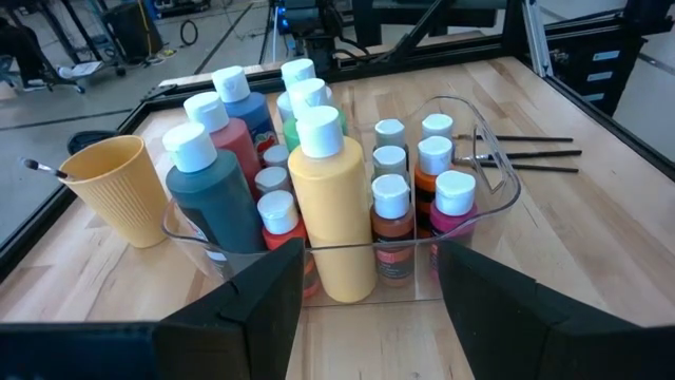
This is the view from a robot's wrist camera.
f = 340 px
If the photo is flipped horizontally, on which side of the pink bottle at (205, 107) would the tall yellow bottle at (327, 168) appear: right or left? left
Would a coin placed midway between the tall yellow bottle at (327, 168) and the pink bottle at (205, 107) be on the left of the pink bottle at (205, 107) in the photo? no
